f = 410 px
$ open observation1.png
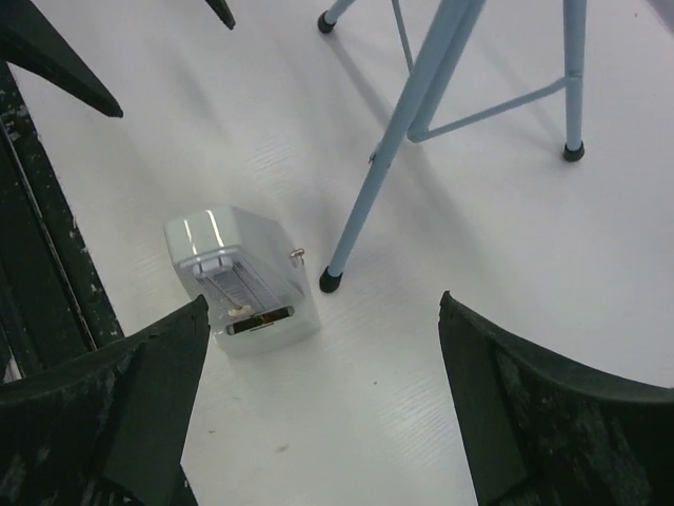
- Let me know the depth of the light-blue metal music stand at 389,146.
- 10.8 inches
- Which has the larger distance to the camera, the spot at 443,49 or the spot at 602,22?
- the spot at 602,22
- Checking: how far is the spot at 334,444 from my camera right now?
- 14.7 inches
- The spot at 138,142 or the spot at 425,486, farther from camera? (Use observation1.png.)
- the spot at 138,142
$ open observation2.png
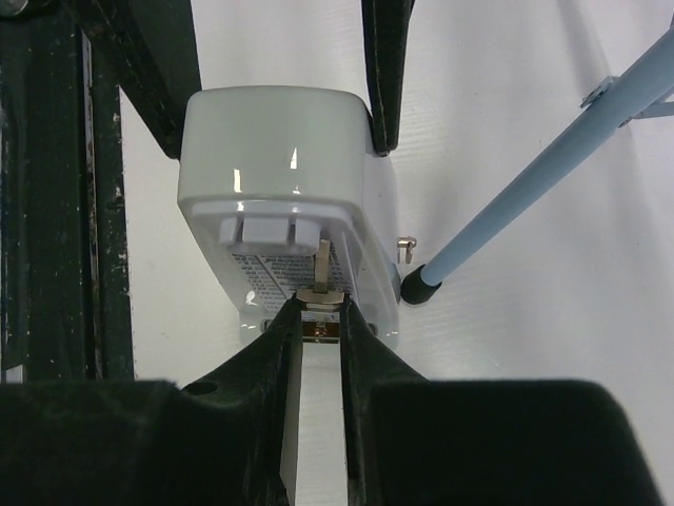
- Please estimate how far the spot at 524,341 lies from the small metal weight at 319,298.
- 6.8 inches
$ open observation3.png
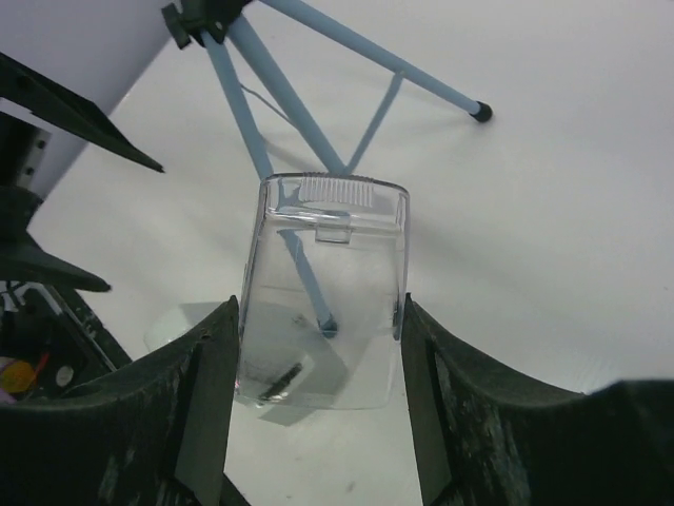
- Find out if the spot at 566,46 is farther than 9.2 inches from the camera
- yes
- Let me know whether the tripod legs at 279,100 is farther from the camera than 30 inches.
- no
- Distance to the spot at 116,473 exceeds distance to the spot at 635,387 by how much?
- 1.0 inches
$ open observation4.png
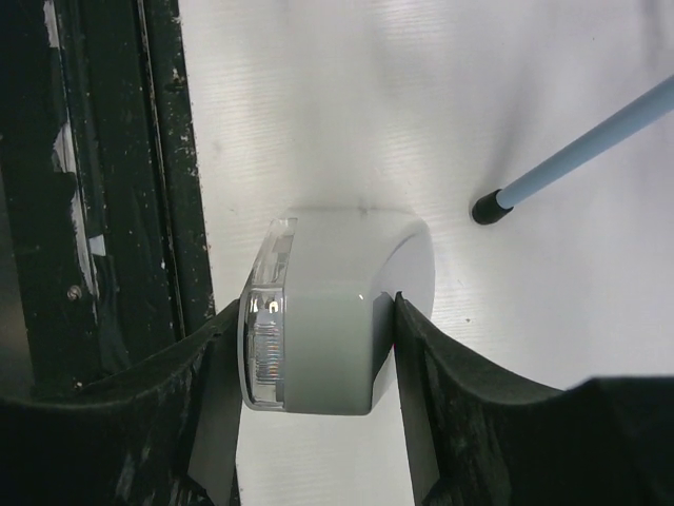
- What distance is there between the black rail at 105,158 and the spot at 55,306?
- 4.9 inches
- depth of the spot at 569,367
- 11.9 inches
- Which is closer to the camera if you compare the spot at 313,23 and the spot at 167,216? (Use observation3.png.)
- the spot at 313,23
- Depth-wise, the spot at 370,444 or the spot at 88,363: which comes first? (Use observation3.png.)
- the spot at 370,444
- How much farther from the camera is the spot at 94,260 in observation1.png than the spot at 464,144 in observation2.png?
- 4.9 inches
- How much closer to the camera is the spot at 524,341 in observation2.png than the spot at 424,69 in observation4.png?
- 1.7 inches
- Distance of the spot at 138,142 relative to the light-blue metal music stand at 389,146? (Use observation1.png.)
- 11.9 inches
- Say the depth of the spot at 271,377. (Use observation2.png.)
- 3.2 inches
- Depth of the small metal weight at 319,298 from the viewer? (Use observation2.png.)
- 5.5 inches
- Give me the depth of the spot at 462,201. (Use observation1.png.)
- 17.0 inches
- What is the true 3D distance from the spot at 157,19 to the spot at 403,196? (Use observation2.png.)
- 8.4 inches
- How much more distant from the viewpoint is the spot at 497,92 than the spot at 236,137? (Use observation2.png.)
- 8.0 inches
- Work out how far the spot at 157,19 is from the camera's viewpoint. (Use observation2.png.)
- 3.3 inches
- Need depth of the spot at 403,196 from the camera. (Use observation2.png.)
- 11.0 inches
